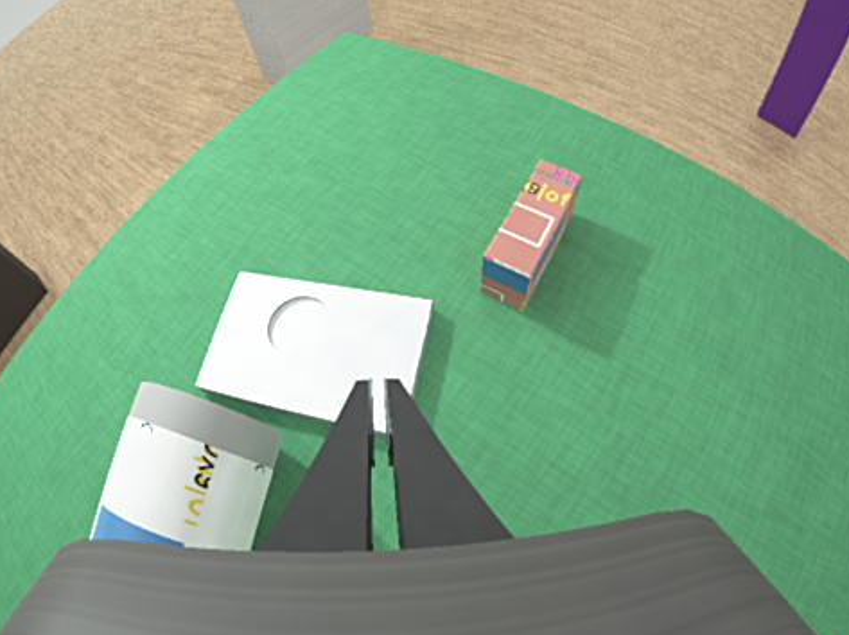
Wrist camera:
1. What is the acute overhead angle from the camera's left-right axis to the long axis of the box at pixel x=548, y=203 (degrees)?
roughly 59°
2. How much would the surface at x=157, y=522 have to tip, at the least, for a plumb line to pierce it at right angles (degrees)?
roughly 20°
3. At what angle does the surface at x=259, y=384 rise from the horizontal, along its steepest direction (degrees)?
roughly 0°
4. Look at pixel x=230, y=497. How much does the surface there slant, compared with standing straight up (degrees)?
roughly 28°
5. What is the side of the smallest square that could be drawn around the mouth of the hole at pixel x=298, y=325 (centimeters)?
roughly 3 centimetres
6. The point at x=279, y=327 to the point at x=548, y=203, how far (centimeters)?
roughly 14 centimetres
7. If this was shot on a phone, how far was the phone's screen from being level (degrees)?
roughly 26°
